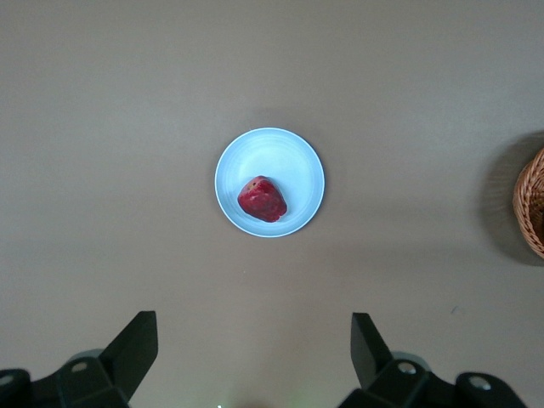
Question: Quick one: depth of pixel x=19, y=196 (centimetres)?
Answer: ~65.5 cm

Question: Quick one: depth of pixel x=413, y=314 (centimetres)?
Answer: ~64.0 cm

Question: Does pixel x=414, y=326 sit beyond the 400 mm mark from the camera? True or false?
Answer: True

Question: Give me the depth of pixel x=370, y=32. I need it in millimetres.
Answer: ~571 mm

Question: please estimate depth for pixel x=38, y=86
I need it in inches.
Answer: ~24.4 in

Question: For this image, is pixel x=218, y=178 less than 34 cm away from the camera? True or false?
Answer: False

